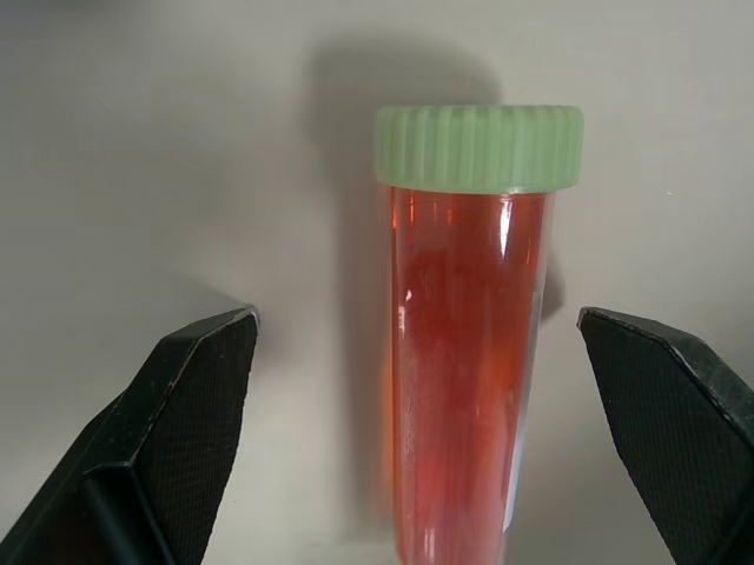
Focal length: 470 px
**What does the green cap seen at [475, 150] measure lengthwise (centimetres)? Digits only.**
3.5

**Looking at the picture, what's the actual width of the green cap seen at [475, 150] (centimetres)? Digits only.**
1.3

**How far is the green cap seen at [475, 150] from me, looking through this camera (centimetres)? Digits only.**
7.1

